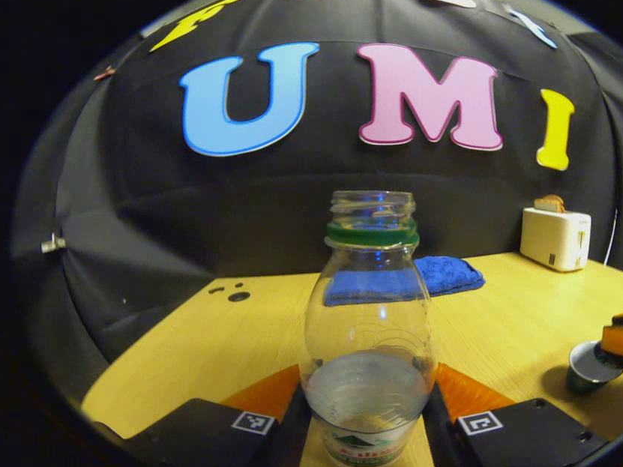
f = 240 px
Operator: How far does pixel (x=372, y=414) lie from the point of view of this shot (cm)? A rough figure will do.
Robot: Maybe 6 centimeters.
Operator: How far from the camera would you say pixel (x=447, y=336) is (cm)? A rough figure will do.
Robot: It's about 26 centimeters away.
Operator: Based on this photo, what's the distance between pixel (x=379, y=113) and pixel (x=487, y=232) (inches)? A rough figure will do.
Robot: Around 17 inches.
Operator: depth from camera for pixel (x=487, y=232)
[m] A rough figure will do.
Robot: 0.51 meters, roughly.
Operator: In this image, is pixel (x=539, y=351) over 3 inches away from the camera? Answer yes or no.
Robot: Yes.
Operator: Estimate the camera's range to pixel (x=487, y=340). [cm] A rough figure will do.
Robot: The camera is 23 centimeters from pixel (x=487, y=340).
